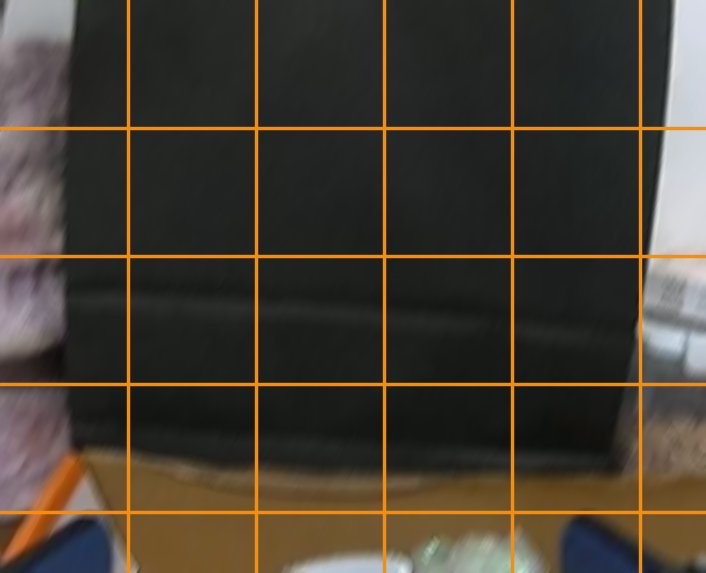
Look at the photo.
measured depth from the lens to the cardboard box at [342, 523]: 28.4 centimeters
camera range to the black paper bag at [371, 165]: 29.1 centimeters
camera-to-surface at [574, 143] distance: 28.2 centimeters
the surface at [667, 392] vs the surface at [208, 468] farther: The surface at [667, 392]
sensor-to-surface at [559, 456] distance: 31.7 centimeters
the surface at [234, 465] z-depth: 30.9 centimeters
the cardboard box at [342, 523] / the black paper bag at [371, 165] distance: 14.6 centimeters
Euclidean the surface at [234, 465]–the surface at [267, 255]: 9.4 centimeters
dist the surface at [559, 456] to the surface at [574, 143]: 14.1 centimeters
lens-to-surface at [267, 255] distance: 29.9 centimeters
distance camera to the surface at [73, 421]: 31.2 centimeters
